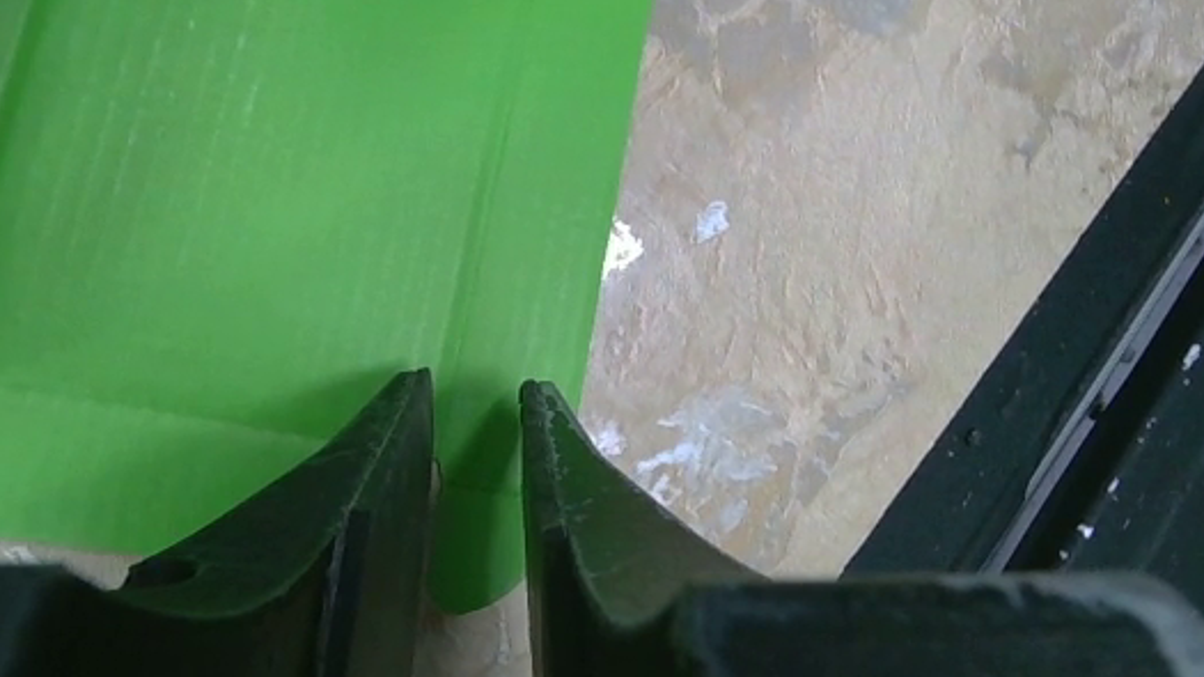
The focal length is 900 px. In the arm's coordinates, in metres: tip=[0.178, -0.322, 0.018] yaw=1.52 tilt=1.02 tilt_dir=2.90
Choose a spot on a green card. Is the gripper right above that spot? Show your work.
Green card: pixel (212, 19)
Going straight down, the gripper lands at: (462, 397)
Offset right in the picture ≈ -0.044 m
Offset up in the picture ≈ 0.062 m
Picture right, in the arm's axes = (cos(yaw), sin(yaw)) = (cos(1.52), sin(1.52)) = (0.051, 0.999)
Picture up, in the arm's axes = (-sin(yaw), cos(yaw)) = (-0.999, 0.051)
Move = offset right * picture right + offset up * picture up = -0.044 * (0.051, 0.999) + 0.062 * (-0.999, 0.051) = (-0.064, -0.041) m
New position = tip + move = (0.178, -0.322) + (-0.064, -0.041) = (0.114, -0.363) m
Distance to move = sqrt((-0.064)^2 + (-0.041)^2) = 0.076 m
Lined up (within 0.02 m)? 0.076 >= 0.02, so no
